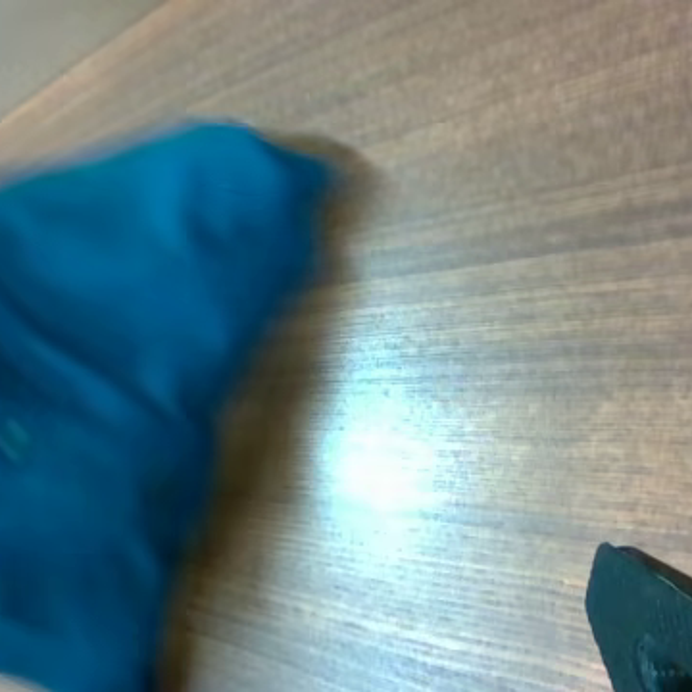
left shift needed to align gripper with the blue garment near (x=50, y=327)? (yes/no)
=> yes
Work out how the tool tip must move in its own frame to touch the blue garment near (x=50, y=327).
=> 0.113 m left, 0.036 m down and 0.180 m forward
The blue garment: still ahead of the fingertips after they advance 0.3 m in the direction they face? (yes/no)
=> no
